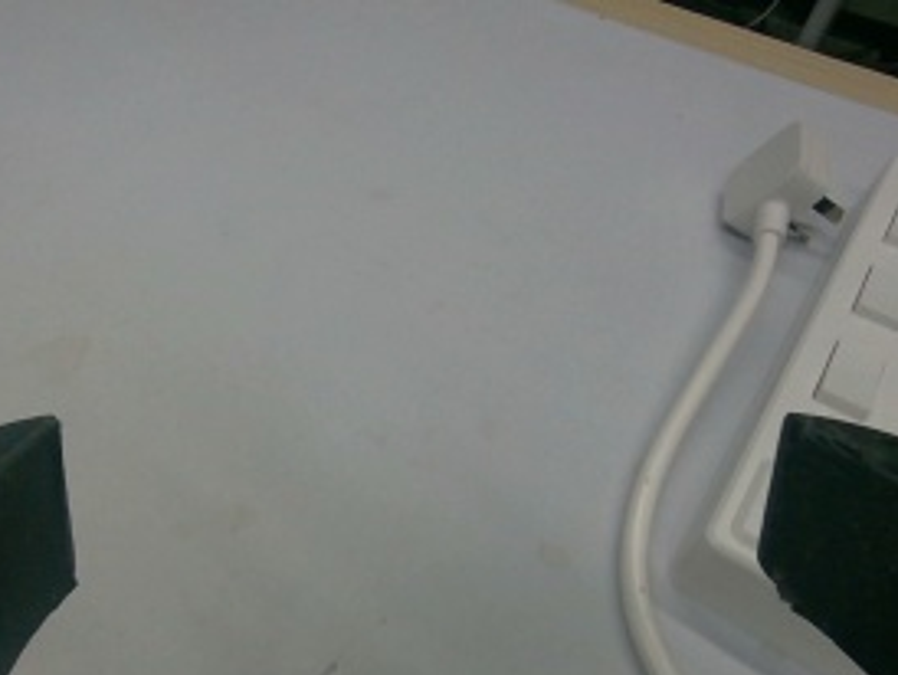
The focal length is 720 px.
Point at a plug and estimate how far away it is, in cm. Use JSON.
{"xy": [784, 172], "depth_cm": 26.7}
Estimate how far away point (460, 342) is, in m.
0.25
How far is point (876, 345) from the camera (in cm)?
21.5
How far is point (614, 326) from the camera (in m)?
0.25
